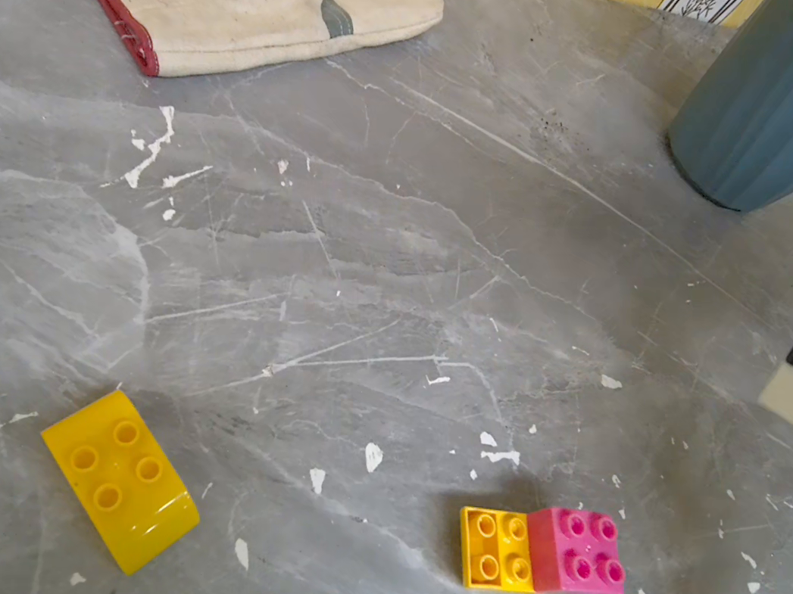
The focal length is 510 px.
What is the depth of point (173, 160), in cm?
27.9
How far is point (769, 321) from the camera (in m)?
0.395
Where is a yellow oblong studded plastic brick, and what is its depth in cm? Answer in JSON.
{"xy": [103, 446], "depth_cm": 19.3}
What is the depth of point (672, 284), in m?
0.376
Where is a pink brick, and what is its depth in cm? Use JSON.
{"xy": [572, 536], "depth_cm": 21.3}
